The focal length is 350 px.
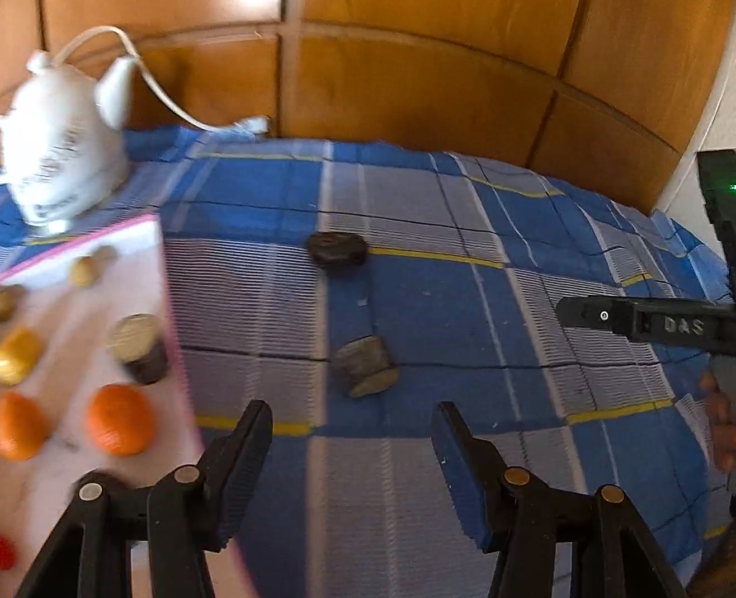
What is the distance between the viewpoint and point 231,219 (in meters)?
0.290

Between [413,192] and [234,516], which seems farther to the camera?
[413,192]

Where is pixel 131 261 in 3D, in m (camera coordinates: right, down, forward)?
(-0.194, -0.034, 0.234)

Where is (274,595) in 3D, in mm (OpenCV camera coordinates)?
(-44, 145, 117)

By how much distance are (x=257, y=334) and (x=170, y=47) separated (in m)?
0.413

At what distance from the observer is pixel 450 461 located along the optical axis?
8.4 centimetres

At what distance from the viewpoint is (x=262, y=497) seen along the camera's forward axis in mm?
152

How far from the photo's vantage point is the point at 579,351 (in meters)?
0.261

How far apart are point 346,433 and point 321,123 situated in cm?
41.4

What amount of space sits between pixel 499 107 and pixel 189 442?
1.764 feet

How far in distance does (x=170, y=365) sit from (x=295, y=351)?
8.2 cm

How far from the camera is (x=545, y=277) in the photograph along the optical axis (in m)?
0.318

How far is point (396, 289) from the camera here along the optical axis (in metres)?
0.270

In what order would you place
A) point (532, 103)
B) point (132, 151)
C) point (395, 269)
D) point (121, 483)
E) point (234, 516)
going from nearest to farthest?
point (234, 516) < point (121, 483) < point (395, 269) < point (132, 151) < point (532, 103)

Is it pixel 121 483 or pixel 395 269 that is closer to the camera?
pixel 121 483

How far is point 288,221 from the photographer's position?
30.1 cm

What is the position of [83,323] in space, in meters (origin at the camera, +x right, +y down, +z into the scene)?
(-0.212, 0.015, 0.192)

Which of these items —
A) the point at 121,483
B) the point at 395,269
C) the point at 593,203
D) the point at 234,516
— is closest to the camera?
the point at 234,516

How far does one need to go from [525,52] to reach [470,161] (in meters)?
0.197

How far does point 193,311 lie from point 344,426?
0.131 meters

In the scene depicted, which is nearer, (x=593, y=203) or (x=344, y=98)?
(x=344, y=98)

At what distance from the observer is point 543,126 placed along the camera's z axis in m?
0.448

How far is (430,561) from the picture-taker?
5.55 inches
